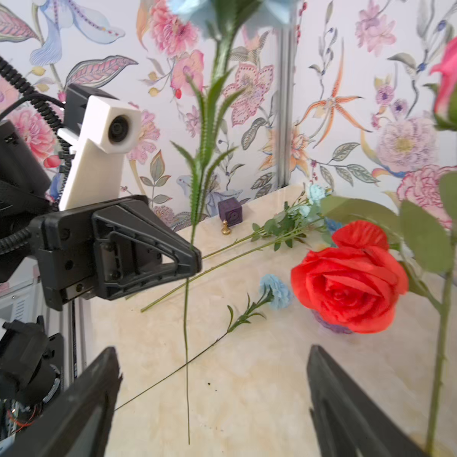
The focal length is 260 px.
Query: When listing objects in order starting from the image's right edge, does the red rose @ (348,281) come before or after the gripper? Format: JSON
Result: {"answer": "before"}
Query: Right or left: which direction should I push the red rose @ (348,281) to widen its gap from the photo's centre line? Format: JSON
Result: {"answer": "right"}
